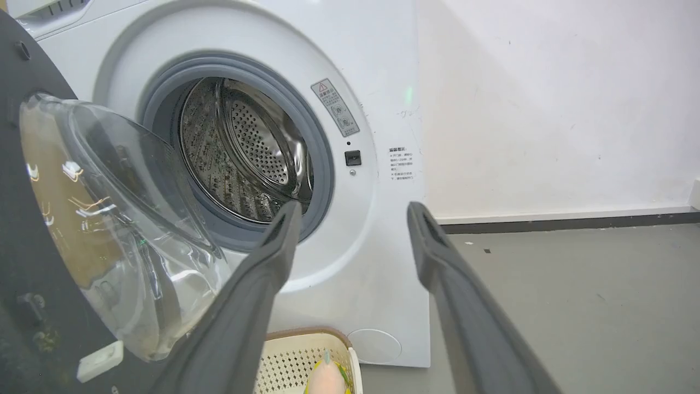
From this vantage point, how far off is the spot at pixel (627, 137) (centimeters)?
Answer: 73.1 centimeters, roughly.
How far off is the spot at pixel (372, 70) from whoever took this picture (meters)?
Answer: The camera is 0.315 meters from the spot at pixel (372, 70).
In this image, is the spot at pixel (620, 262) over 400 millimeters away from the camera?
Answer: yes
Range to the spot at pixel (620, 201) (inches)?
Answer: About 31.8 inches.
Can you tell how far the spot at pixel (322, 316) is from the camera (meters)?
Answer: Somewhere near 0.519 meters.
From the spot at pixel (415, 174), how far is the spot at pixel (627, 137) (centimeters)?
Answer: approx 81.3 centimeters
